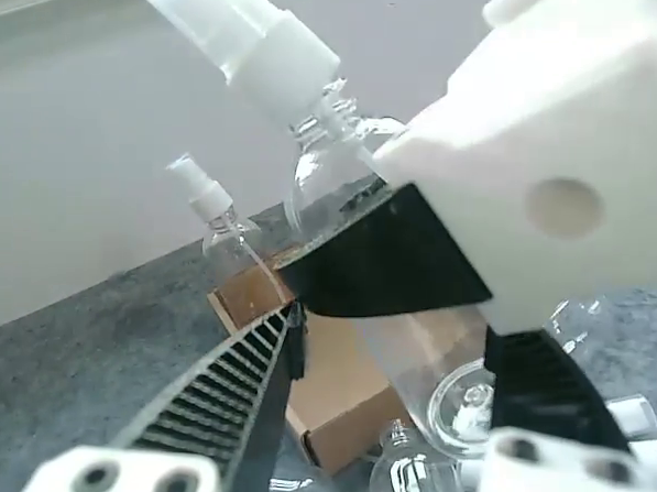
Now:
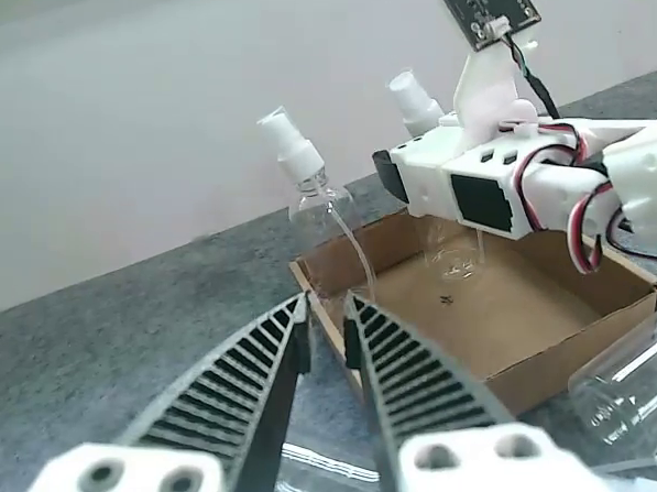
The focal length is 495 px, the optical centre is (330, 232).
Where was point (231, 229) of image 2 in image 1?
[148, 263]
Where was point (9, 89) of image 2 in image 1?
out of view
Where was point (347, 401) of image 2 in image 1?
hidden
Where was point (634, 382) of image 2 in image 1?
hidden
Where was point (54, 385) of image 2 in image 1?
out of view
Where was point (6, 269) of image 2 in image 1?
out of view
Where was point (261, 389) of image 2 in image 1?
on the gripper
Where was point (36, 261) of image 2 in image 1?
out of view
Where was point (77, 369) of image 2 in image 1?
out of view
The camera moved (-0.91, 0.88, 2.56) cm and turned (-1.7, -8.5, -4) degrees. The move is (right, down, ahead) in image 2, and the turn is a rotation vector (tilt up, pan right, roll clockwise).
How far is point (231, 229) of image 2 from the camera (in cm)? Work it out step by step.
In image 1: (148, 263)
Lens distortion: small
Corrected for the turn = (148, 263) rotated by (1.7, 8.5, 4) degrees = (227, 238)
Parallax in y = 238 - 229 = 9 px, too small to triangulate
Depth by eye ≈ 49.1 cm
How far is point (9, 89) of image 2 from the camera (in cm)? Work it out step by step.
In image 1: out of view, so can't triangulate
Depth by eye ≈ 39.0 cm
